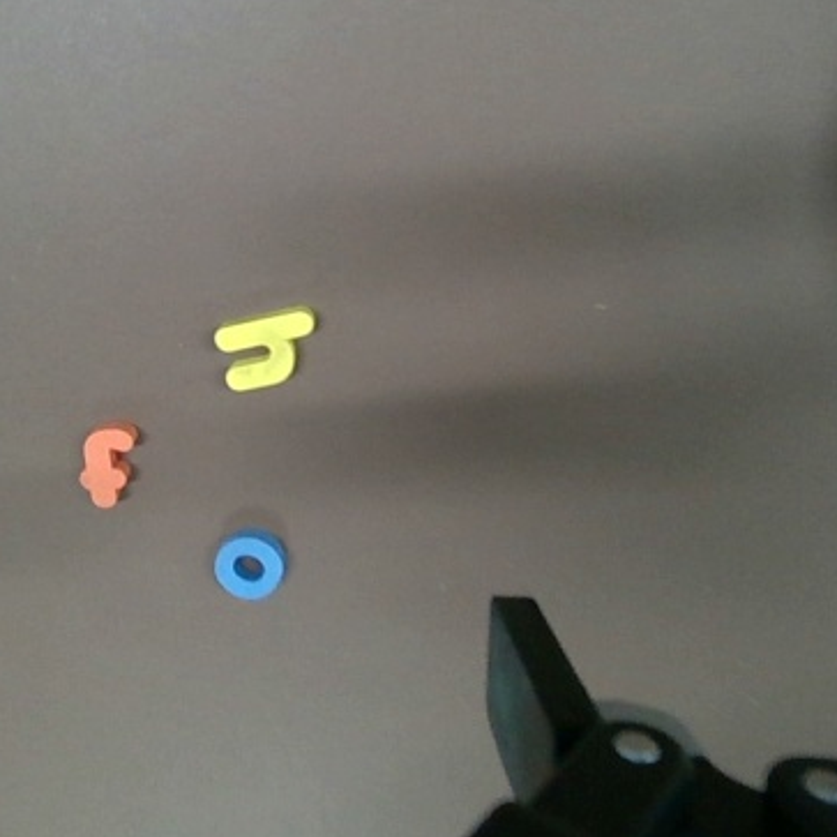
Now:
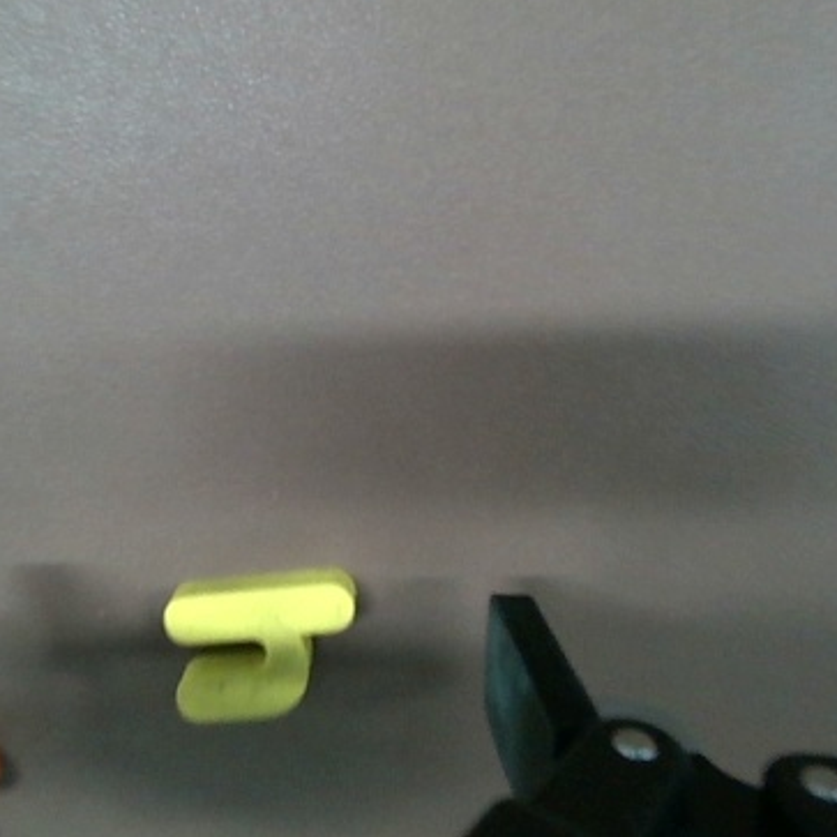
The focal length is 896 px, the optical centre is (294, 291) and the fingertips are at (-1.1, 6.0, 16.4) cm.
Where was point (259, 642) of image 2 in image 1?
[267, 346]
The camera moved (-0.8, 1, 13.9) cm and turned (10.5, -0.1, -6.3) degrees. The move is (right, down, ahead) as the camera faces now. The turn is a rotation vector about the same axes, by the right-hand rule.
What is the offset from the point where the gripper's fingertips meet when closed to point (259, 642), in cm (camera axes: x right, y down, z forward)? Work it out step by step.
Match in image 1: (267, 346)
Lens distortion: small
Corrected for the turn = (267, 346) rotated by (-10.5, 0.1, 6.3) degrees = (253, 511)
Shift in y = 511 - 642 = -131 px
Pixels from centre = 511 - 291 = 220 px
Depth = (focal length * move down - pixels from centre * move ahead) / shift = (896 * 1 - 220 * 13.9) / (-131) = (896 - 3058) / (-131) = -2162 / (-131) = 16.5 cm
Right of the camera = (x - centre x) * depth / focal length = (259 - 294) * 16.5 / 896 = -0.6 cm
Down from the camera = (y - centre y) * depth / focal length = (642 - 291) * 16.5 / 896 = 6.5 cm
From the fingertips = (right, down, depth) - fingertips = (-0.6, 6.5, 16.5) - (-1.1, 6.0, 16.4) = (0.5, 0.5, 0.1) cm
Would the fingertips close on that exact spot? yes
